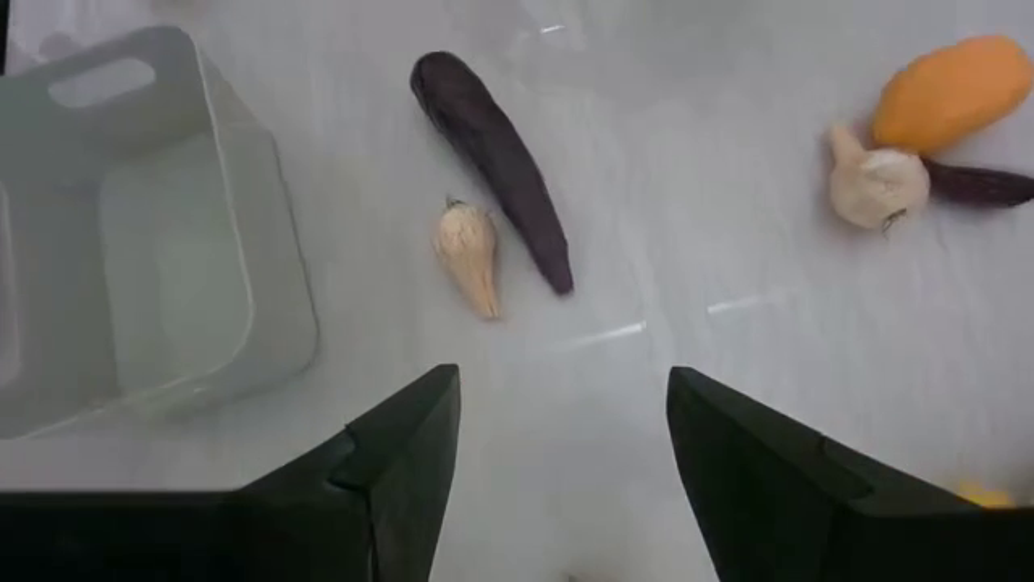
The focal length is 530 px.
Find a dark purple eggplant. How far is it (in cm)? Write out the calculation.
Pixel: (469, 118)
Opposite edges: (425, 57), (568, 255)
Apparent size = sqrt((568 - 425)^2 + (255 - 57)^2) = 244 px
True size: about 14.4 cm
Depth = focal length * true size / apparent size = 530 * 14.4 / 244 = 31.3 cm
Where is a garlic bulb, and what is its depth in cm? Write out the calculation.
Pixel: (881, 178)
Opposite edges: (854, 224), (885, 149)
Apparent size = sqrt((885 - 854)^2 + (224 - 149)^2) = 81 px
True size: about 3.9 cm
Depth = focal length * true size / apparent size = 530 * 3.9 / 81 = 25.5 cm
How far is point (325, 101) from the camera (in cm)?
35.4
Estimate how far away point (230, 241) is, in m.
0.333
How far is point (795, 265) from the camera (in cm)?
29.0
